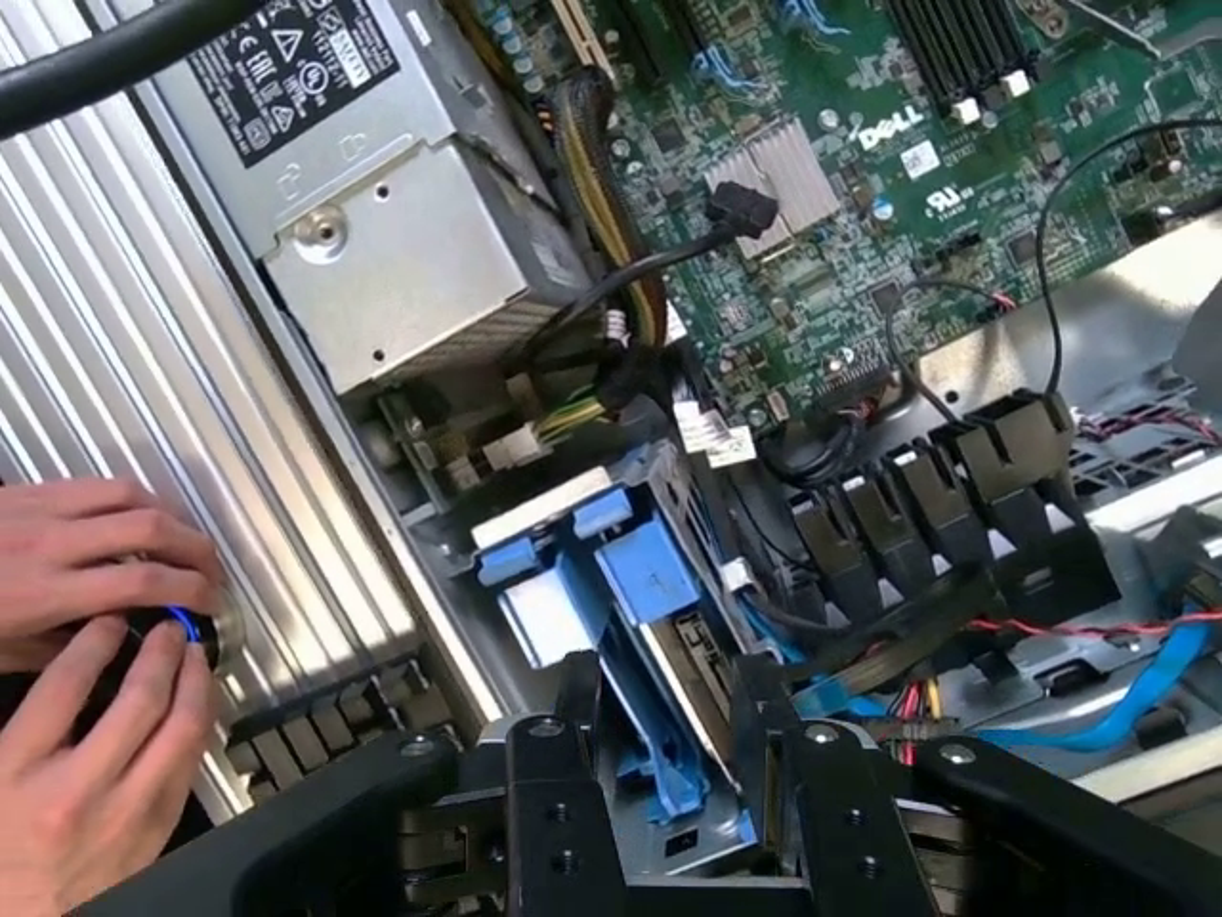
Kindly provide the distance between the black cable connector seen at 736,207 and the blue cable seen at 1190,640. approximately 19.6 centimeters
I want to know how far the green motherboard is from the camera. approximately 31.9 centimeters
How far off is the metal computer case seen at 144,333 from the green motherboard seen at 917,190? approximately 38.9 centimeters
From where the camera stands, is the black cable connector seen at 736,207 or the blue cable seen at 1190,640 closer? the blue cable
